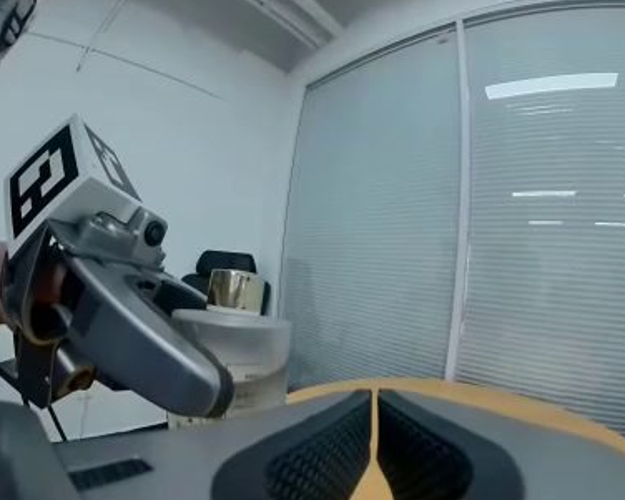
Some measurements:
**Question:** What depth would a depth sensor at the camera report for the container at pixel x=236, y=331 (m)? Leave out the unit.
**Answer:** 0.11

**Question:** How far does pixel x=288, y=264 lie from the point of view of this shot (m)? Leave out the unit.
**Answer:** 1.49

**Question:** Distance of pixel x=306, y=274 from the lens (m)? Leave out the unit.
**Answer:** 1.37

**Question:** For pixel x=396, y=163 and pixel x=329, y=34, which is farther from the camera?
**Answer:** pixel x=329, y=34

**Question:** Tell me the distance from the camera to pixel x=305, y=210. Measure in m. Leave out the unit.
**Answer:** 1.42

**Question:** Tell me the distance from the camera to pixel x=379, y=273. Measure in m. Leave out the unit.
**Answer:** 1.04

